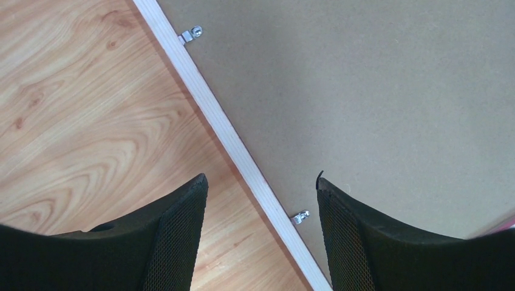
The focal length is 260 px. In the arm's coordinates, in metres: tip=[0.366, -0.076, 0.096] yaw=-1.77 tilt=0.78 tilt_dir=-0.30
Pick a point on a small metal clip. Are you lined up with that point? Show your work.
Small metal clip: pixel (303, 214)
Going straight down, the gripper lands at: (254, 162)
Error right in the picture ≈ 0.046 m
Error up in the picture ≈ -0.049 m
Picture right, in the arm's axes = (cos(yaw), sin(yaw)) = (cos(-1.77), sin(-1.77)) = (-0.198, -0.980)
Picture up, in the arm's axes = (-sin(yaw), cos(yaw)) = (0.980, -0.198)
Move = error right × picture right + error up × picture up = 0.046 × (-0.198, -0.980) + (-0.049) × (0.980, -0.198) = (-0.057, -0.035) m
New position = tip + move = (0.366, -0.076) + (-0.057, -0.035) = (0.309, -0.111) m
Length of the move = √((-0.057)² + (-0.035)²) = 0.067 m
Lined up (within 0.02 m)? 0.067 ≥ 0.02, so no
